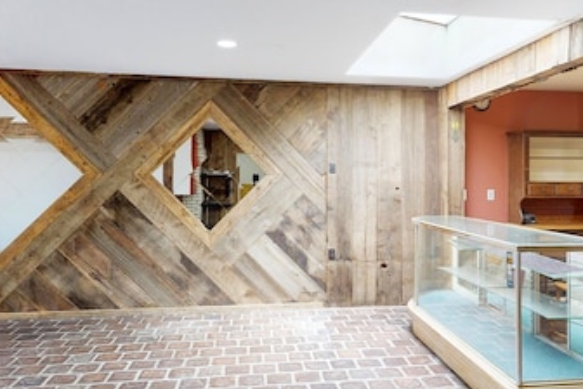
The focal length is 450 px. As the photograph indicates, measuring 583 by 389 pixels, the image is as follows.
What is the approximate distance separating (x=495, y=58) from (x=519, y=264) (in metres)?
1.96

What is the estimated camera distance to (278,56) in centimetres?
367

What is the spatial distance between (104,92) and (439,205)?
3.63 m

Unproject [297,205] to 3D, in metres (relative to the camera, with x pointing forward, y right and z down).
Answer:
(4.66, 0.06, 0.11)

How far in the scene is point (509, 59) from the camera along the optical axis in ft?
11.7

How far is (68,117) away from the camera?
429cm

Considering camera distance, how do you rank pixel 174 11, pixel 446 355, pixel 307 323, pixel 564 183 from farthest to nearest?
pixel 564 183 → pixel 307 323 → pixel 446 355 → pixel 174 11

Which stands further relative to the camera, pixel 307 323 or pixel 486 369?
pixel 307 323

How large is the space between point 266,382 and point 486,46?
3.06m

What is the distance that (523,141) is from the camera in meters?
5.31

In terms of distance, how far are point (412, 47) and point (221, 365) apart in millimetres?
3237

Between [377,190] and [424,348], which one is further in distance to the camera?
[377,190]

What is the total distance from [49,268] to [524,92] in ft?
18.7

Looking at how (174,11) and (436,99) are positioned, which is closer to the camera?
(174,11)

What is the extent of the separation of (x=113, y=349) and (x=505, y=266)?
293cm

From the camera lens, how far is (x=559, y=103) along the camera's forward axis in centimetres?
564

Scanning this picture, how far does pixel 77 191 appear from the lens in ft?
14.3

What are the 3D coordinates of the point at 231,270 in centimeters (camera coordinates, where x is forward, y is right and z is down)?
(457, -61, 76)

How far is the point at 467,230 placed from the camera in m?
3.15

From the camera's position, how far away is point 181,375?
10.1 ft

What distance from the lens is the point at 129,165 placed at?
4.40 meters

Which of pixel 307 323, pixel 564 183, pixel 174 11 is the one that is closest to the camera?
pixel 174 11

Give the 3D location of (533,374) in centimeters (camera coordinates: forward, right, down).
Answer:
(255, 133, 99)
